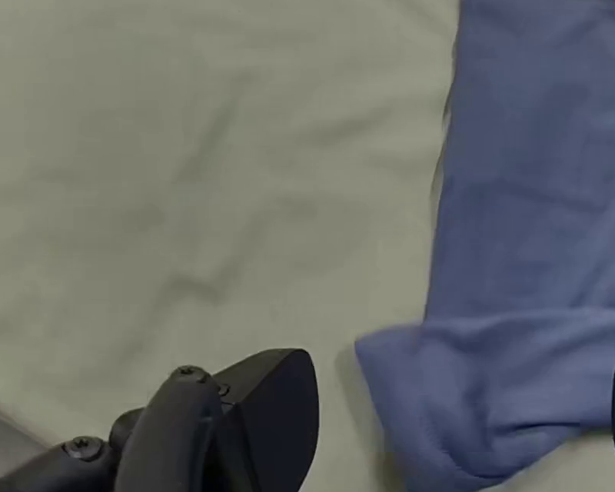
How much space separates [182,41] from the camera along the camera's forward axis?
28.7cm

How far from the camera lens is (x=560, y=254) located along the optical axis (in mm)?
184

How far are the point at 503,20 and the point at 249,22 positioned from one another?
19.6 centimetres

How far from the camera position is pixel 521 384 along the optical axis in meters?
0.160

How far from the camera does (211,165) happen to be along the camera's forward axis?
0.747 feet

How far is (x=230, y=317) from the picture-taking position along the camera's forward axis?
0.188 metres

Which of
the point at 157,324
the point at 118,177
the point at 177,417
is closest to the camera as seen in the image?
the point at 177,417

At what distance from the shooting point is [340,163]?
221mm

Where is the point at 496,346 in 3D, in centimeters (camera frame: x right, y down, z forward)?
(7.5, 4.4, 16.7)

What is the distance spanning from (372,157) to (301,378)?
0.137 metres

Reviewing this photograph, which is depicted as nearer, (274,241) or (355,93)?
(274,241)

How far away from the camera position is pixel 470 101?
0.774 ft

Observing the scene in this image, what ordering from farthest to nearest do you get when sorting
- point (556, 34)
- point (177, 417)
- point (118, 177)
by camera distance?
1. point (556, 34)
2. point (118, 177)
3. point (177, 417)

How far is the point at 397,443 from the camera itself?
153 millimetres

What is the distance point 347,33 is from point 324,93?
6.6cm

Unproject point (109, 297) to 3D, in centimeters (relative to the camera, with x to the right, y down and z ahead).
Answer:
(-9.3, 2.6, 19.6)

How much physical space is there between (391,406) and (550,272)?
9.6 cm

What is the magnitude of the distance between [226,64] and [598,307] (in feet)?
0.846

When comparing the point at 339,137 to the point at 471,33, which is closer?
the point at 339,137

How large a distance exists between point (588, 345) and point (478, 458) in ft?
0.229

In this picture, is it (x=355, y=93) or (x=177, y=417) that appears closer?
(x=177, y=417)

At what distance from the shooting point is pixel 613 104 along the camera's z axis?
0.750ft

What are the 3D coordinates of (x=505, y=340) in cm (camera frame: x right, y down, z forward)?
(7.9, 4.2, 16.7)
